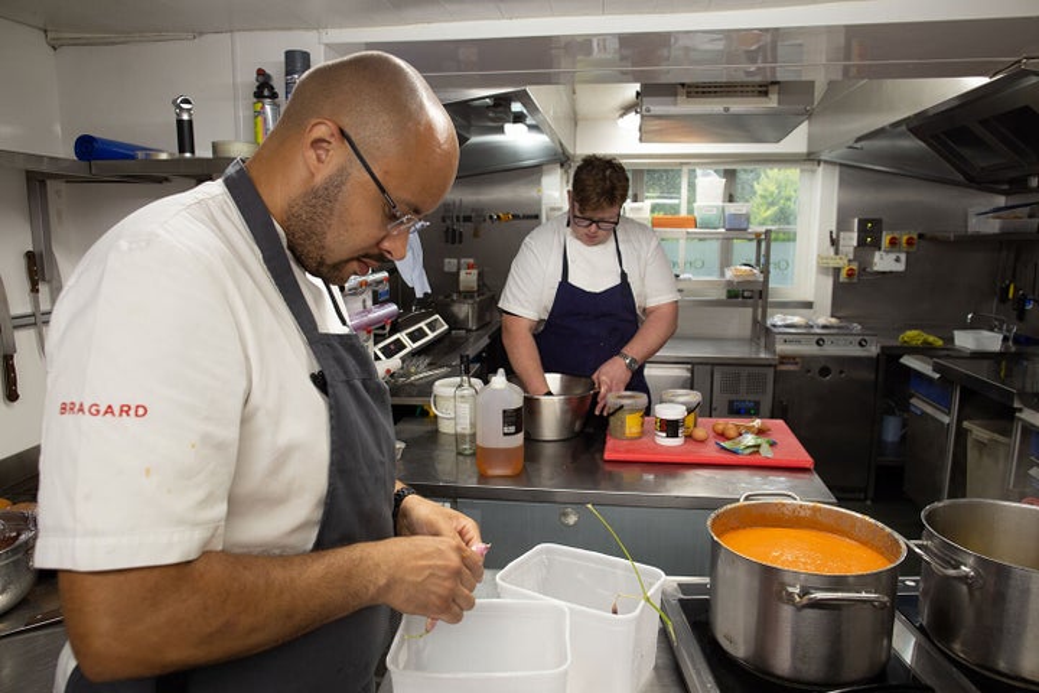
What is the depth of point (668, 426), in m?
2.23
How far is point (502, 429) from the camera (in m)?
2.06
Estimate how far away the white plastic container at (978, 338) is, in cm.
444.9
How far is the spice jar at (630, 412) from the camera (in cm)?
230.3
